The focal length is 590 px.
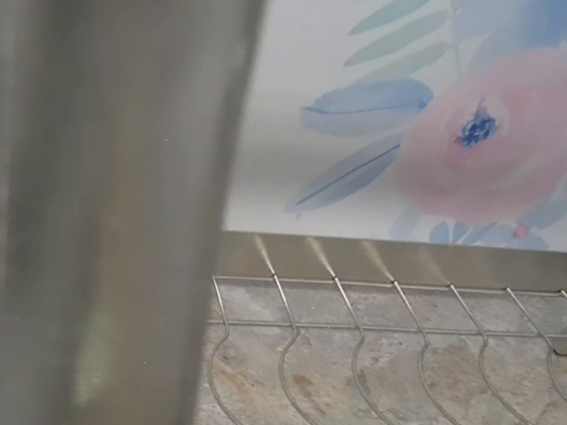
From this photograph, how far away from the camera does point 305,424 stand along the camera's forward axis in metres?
0.347

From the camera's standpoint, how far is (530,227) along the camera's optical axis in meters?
0.598

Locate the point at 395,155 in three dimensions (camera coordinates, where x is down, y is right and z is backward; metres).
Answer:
(-0.034, 0.072, -0.505)

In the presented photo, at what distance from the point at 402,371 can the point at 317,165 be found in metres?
0.153

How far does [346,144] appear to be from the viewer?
484 millimetres

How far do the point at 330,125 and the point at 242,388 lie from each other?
0.195 metres

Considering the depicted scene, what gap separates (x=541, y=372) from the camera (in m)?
0.460

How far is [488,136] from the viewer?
52.6 cm

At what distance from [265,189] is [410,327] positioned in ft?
0.442

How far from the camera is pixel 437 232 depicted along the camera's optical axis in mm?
563

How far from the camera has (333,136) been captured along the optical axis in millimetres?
476

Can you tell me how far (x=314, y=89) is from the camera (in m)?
0.451

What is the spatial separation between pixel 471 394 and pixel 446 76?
0.198 meters

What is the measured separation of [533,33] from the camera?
49.1 cm

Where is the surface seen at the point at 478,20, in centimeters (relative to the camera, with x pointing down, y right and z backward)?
(-10.5, 10.8, -47.0)

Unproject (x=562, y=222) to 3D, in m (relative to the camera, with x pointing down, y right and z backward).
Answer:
(0.017, 0.211, -0.606)
